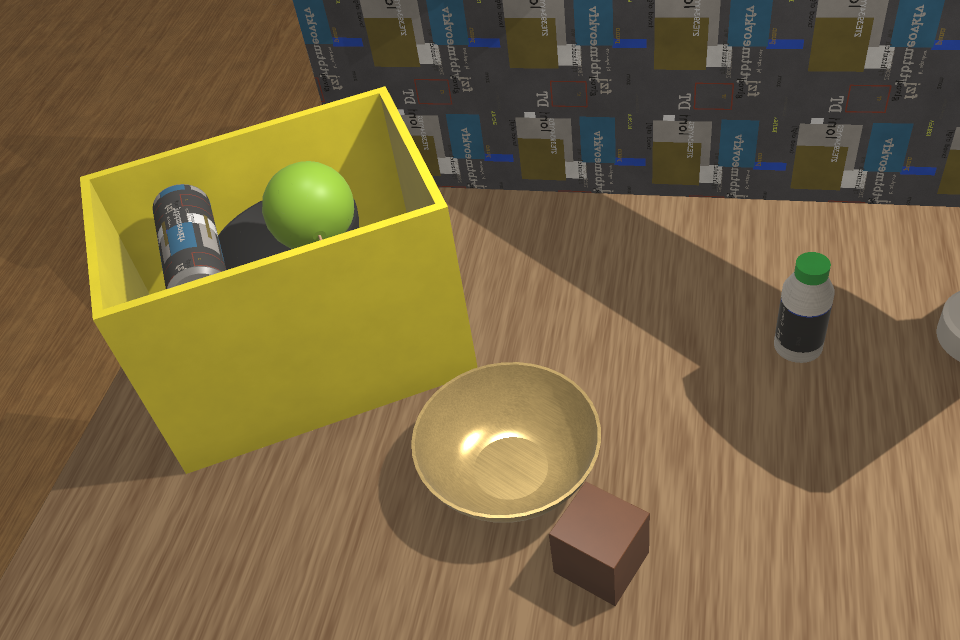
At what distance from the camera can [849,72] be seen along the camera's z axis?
133.7cm

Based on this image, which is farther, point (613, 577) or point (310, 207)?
point (310, 207)

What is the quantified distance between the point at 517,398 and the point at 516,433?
0.033 m

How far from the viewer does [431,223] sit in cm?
82.4

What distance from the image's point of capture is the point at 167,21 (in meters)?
3.363

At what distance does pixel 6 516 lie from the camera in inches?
79.40

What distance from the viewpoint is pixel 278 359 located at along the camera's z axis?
2.862 ft

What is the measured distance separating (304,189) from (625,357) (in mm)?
355

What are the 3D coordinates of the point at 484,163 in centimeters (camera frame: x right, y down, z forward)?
(0.7, -25.5, 158.4)

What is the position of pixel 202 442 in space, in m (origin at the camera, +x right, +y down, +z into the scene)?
(-0.260, 0.115, 0.913)

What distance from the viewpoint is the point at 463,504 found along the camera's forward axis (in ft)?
2.796

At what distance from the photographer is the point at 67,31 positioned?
3.399 meters

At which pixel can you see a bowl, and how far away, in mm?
(506, 441), 912 mm

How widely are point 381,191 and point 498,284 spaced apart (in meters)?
0.161

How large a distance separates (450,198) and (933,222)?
1.767 ft

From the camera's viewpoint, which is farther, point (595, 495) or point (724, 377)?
point (724, 377)

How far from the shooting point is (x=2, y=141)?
9.760 ft

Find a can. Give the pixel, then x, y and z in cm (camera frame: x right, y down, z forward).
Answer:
(186, 235), at (-25.7, -7.4, 85.2)

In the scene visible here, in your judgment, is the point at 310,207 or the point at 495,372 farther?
the point at 495,372
